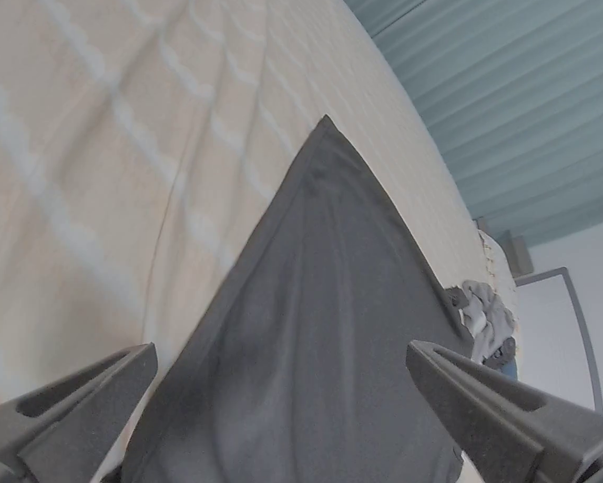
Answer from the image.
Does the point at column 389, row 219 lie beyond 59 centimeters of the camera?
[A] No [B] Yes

[A]

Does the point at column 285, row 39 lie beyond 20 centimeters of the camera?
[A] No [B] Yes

[B]

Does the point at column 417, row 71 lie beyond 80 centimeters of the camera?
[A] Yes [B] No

[A]

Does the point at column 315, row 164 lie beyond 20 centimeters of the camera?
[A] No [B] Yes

[B]

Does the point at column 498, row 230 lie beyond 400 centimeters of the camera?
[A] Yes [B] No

[B]

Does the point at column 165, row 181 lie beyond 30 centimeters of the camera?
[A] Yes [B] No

[B]

